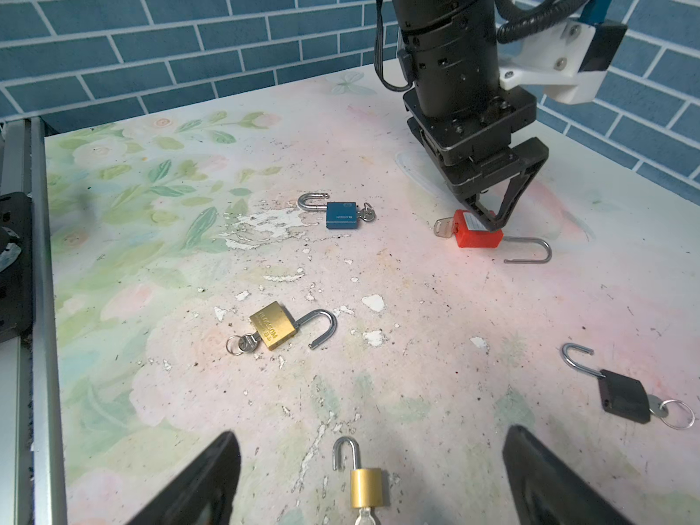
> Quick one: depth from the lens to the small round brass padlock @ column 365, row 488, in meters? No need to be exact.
about 0.19 meters
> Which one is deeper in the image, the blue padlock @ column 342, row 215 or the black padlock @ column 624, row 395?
the blue padlock
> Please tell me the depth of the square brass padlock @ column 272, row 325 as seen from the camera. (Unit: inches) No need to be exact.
about 10 inches
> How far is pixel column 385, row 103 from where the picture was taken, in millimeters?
about 551 millimeters
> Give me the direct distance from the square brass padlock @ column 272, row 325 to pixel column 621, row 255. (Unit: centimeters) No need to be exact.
about 39 centimeters
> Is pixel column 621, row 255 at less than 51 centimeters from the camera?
yes
